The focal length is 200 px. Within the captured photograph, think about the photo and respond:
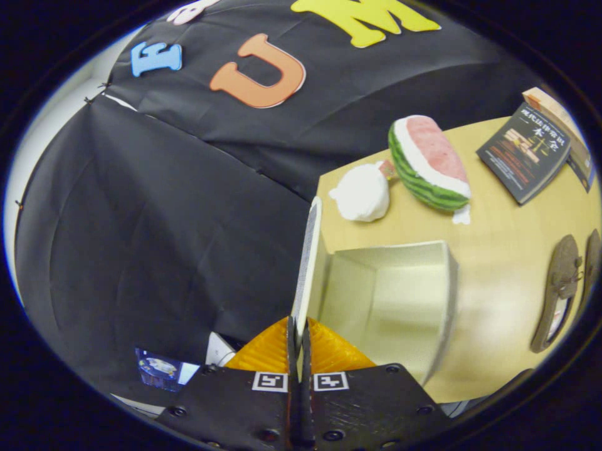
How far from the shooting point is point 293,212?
3.588ft

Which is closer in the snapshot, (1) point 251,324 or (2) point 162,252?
(2) point 162,252

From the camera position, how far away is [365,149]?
71.3cm

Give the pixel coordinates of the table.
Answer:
(500, 313)

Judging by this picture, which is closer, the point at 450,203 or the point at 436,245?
the point at 436,245

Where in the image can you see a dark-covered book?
[525,151]

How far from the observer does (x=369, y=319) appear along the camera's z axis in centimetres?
37.8

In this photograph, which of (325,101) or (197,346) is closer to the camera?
(325,101)

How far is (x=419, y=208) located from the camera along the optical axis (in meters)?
0.432

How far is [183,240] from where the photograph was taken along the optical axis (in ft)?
2.733

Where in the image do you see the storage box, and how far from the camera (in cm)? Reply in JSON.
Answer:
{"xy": [394, 300], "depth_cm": 36.2}

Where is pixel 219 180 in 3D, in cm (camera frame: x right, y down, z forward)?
(-38.7, -24.7, 88.0)

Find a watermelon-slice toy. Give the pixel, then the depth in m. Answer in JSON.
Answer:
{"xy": [431, 164], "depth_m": 0.311}

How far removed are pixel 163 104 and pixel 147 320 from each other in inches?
47.73

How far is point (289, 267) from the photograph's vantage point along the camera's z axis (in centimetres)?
111.5

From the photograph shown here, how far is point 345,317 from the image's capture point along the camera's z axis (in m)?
0.328

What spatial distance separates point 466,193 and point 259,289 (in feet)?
3.416

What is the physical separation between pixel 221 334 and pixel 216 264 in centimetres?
50.2

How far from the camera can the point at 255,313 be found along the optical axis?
103.1 cm

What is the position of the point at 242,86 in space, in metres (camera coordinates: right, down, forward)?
(-0.212, -0.574, 0.532)

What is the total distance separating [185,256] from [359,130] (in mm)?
969
